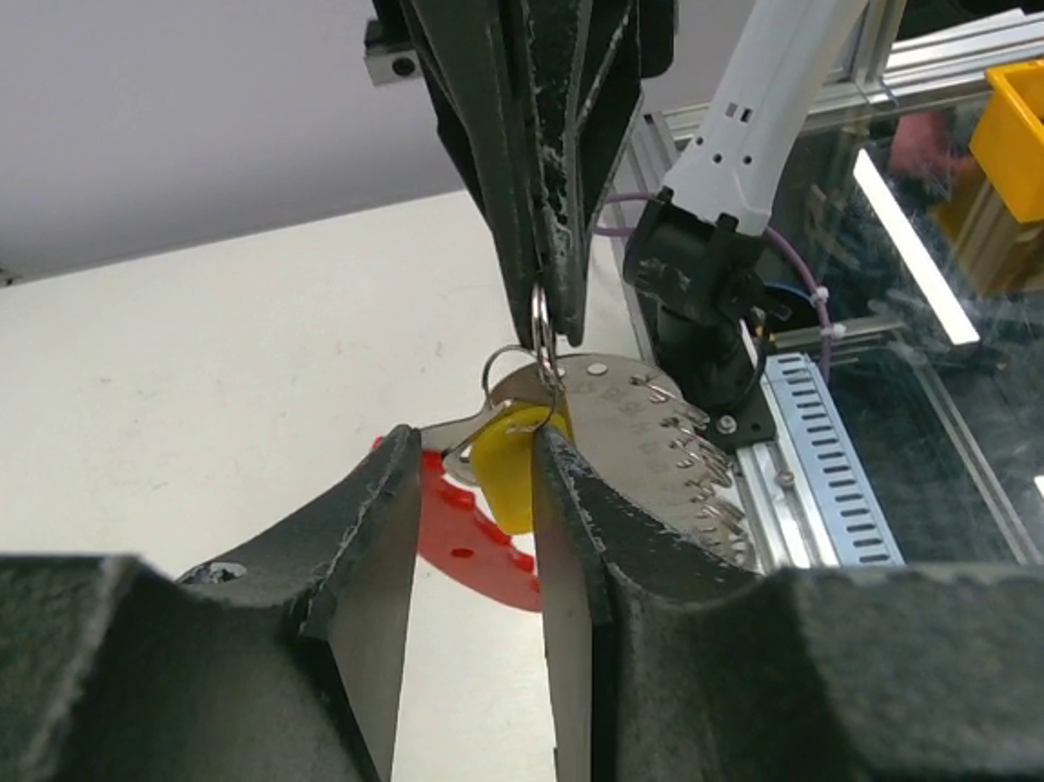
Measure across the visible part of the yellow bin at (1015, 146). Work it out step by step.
Physical size: about 12.5 cm
Edge pixels: (1014, 66), (1014, 218)
Size in pixels = 218 - 66 = 152 px
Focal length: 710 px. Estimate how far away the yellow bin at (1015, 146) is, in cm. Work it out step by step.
Distance = focal length * physical size / size in pixels = 710 * 12.5 / 152 = 58.4 cm
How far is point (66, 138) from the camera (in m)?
0.72
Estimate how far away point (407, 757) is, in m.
0.44
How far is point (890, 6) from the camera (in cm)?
66.0
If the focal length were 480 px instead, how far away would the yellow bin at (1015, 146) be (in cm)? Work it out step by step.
Distance = focal length * physical size / size in pixels = 480 * 12.5 / 152 = 39.5 cm
